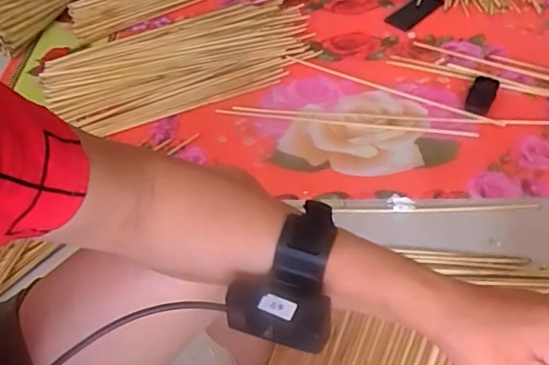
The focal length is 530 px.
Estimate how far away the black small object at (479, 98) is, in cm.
113.4
